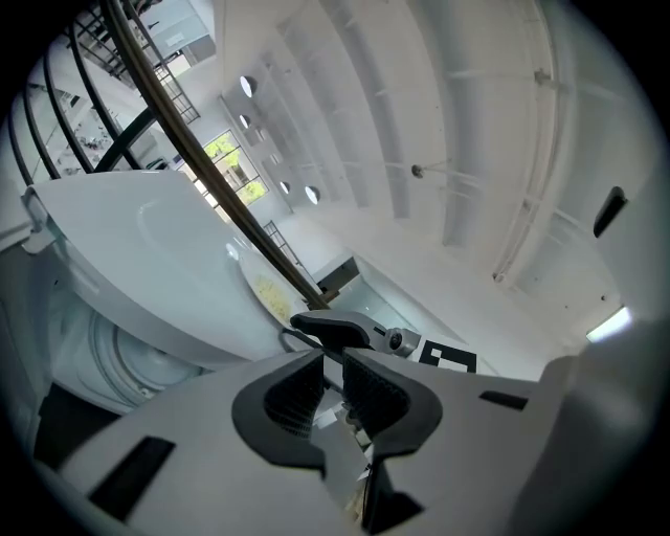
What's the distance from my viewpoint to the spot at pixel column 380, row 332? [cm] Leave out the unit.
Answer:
18.8
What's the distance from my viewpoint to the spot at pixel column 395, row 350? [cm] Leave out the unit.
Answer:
15.4
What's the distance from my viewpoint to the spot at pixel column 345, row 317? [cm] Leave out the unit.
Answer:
19.6
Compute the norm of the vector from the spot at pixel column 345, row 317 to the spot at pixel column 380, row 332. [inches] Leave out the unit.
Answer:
1.9
